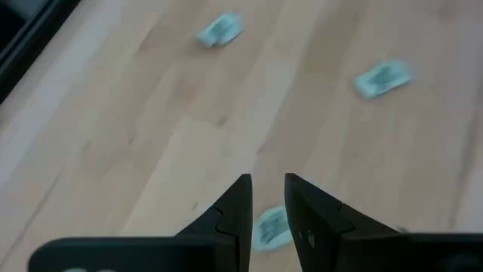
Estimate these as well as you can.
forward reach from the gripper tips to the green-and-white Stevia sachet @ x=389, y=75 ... 18 cm
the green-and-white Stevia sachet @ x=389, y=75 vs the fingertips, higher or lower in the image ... higher
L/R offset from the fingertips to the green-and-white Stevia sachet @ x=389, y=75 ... right 15 cm
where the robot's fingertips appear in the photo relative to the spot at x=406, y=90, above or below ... below
